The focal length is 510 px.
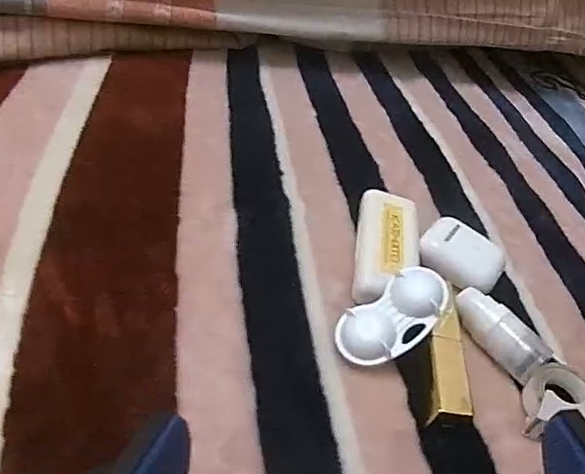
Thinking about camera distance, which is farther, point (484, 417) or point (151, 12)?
point (151, 12)

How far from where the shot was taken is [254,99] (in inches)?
15.97

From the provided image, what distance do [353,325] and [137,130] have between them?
210 mm

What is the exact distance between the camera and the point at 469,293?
10.17 inches

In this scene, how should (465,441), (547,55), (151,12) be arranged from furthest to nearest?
(547,55), (151,12), (465,441)

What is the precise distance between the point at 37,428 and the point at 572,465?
185 millimetres

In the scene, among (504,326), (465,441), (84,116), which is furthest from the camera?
(84,116)

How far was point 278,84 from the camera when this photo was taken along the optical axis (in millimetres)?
435

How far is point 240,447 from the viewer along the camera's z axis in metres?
0.19

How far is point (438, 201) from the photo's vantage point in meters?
0.34

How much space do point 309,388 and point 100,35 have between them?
360 millimetres

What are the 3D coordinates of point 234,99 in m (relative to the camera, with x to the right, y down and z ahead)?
(-0.048, -0.110, 0.398)

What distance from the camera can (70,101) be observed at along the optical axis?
355 mm

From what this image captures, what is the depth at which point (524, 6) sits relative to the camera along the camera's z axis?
0.48 m

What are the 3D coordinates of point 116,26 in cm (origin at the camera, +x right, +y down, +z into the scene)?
(-16.1, -18.7, 40.9)

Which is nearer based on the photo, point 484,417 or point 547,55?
point 484,417

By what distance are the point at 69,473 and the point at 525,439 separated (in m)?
0.20

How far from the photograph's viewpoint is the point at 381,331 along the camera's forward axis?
0.23 m

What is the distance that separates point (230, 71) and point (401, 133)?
16.2cm

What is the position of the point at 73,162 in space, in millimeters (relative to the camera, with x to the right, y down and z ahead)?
(-140, -49, 301)

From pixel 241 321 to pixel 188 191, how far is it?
0.10 metres

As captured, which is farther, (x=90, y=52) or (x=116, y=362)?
(x=90, y=52)

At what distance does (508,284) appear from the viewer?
0.956 feet
